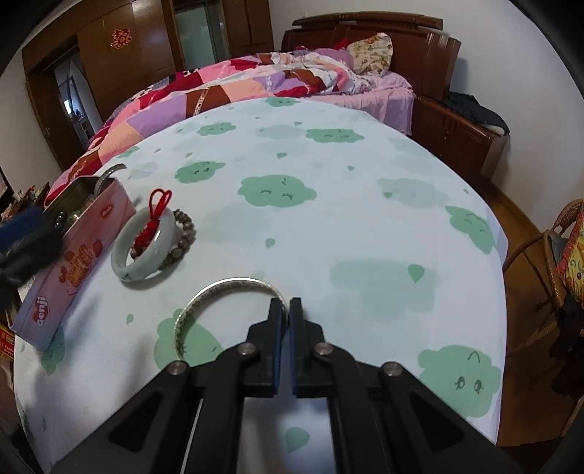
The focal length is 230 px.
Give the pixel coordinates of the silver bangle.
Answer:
(218,289)

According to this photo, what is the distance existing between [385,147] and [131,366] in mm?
311

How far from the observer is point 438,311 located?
103 millimetres

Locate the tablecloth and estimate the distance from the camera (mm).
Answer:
(365,237), 148 mm

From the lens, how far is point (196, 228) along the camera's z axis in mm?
177

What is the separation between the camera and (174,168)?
249mm

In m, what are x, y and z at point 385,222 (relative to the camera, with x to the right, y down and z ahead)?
(0.074, -0.020, 0.153)

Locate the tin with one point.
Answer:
(80, 255)

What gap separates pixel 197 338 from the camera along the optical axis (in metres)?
0.119

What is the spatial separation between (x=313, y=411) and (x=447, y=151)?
135.9cm

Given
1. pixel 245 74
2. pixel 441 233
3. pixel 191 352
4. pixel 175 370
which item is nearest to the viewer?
pixel 175 370

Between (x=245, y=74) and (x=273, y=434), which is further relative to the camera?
(x=245, y=74)

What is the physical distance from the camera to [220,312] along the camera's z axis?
129mm

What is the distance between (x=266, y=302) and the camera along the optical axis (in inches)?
5.12

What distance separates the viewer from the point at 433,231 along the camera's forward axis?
0.139 meters

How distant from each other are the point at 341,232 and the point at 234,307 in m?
0.088

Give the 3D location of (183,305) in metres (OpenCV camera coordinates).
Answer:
(-0.067, 0.038, 0.134)

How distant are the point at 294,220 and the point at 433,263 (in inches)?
4.16

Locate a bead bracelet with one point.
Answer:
[181,233]

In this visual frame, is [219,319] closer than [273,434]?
No

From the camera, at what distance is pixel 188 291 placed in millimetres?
140
